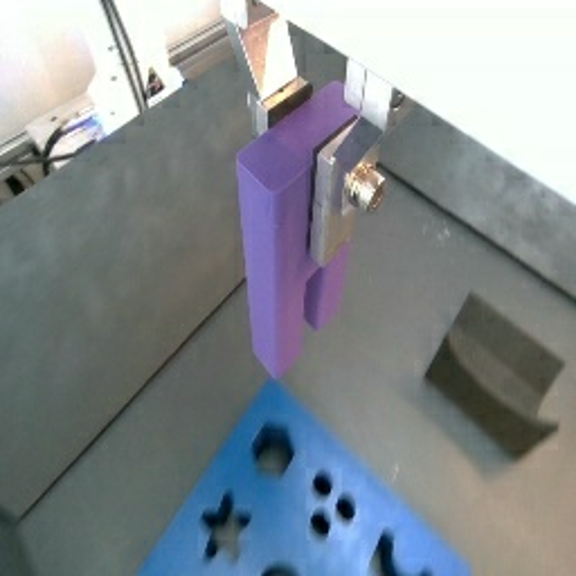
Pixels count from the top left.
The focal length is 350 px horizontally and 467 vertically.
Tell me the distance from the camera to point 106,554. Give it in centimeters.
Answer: 35.3 centimeters
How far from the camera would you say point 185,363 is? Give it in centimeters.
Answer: 45.3 centimeters
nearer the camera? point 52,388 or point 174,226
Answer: point 52,388
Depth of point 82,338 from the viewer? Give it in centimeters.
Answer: 39.1 centimeters
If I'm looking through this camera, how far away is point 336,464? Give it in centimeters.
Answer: 34.7 centimeters
